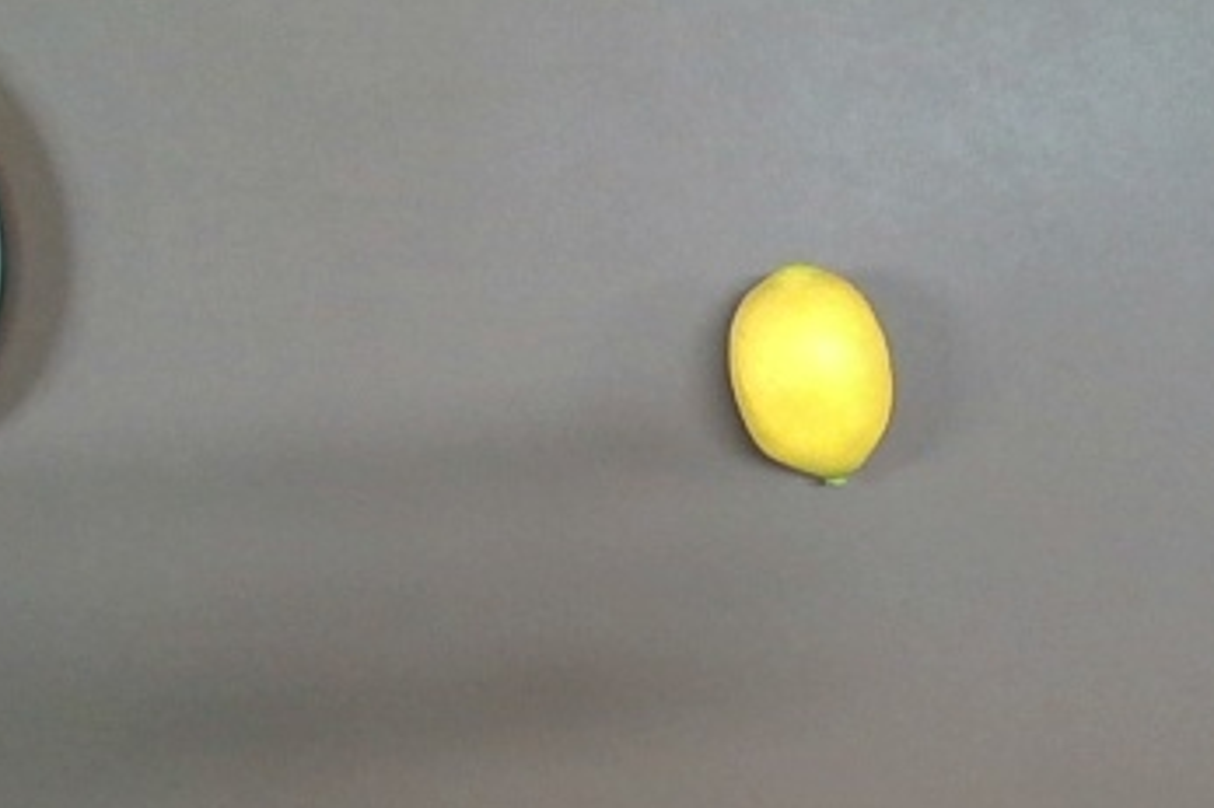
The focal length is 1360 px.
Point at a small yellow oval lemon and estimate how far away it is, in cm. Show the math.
Pixel: (813, 372)
Opposite edges: (809, 264), (809, 477)
Span in pixels = 477 - 264 = 213 px
Physical span ≈ 8.2 cm
Distance from the camera = focal length · physical span / span in pixels = 1360 · 8.2 / 213 = 52.4 cm
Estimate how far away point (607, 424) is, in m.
0.579
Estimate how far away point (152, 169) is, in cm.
55.1
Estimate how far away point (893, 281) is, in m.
0.563
